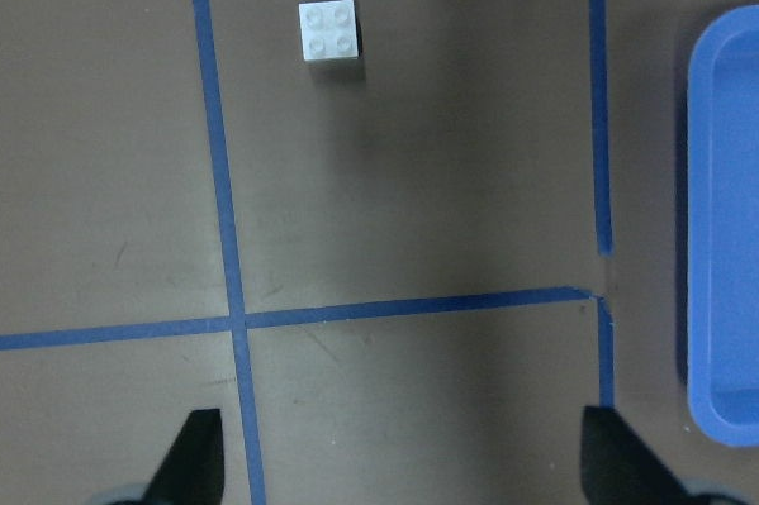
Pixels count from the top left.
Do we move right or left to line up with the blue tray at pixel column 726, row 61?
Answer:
right
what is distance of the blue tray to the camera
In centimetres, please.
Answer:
34.8 cm
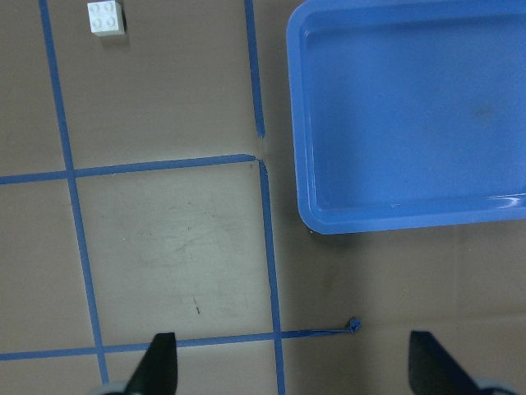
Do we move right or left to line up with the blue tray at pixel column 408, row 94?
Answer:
right
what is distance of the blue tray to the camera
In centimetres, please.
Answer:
46.1 cm
